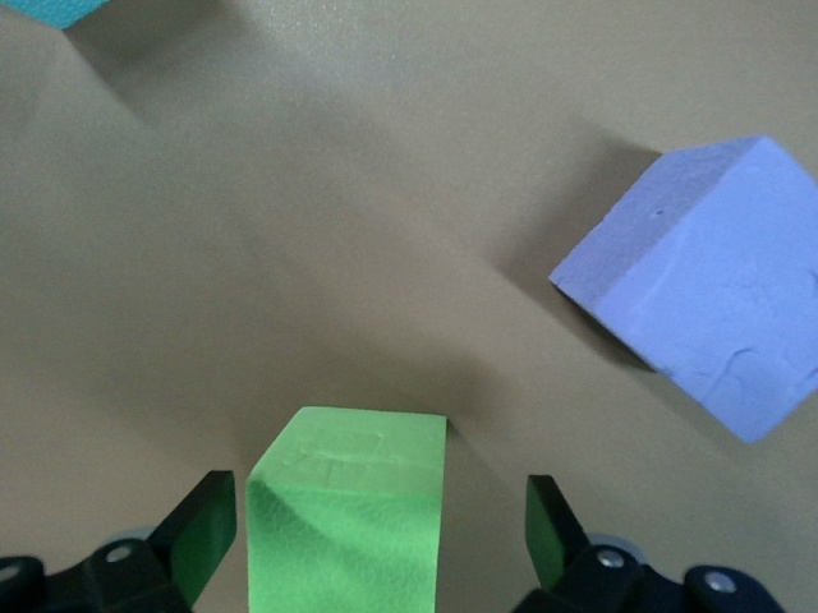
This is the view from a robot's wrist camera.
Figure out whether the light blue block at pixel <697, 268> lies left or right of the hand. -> right
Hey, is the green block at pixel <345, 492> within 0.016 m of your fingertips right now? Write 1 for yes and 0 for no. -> 0
